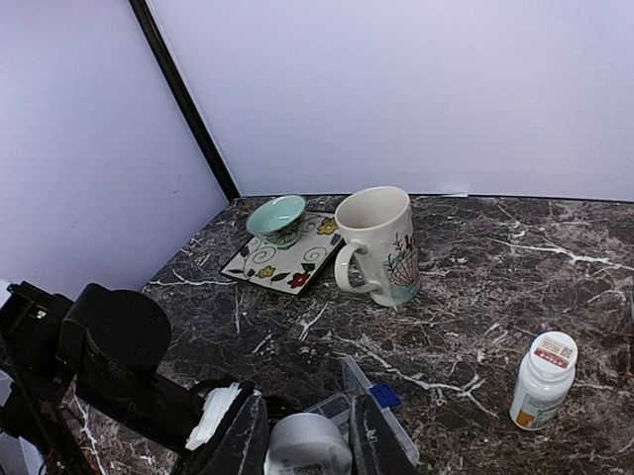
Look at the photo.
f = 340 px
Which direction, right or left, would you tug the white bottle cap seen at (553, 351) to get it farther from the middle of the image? Right
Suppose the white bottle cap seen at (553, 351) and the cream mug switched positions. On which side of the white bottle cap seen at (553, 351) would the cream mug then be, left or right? Right
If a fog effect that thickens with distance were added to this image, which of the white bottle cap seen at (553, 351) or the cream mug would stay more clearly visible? The white bottle cap
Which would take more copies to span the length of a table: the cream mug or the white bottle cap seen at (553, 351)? The white bottle cap
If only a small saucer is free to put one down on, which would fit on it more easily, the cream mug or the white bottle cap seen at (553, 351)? The white bottle cap
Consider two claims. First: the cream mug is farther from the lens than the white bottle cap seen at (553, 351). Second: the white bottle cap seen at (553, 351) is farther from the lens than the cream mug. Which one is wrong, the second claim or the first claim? The second claim
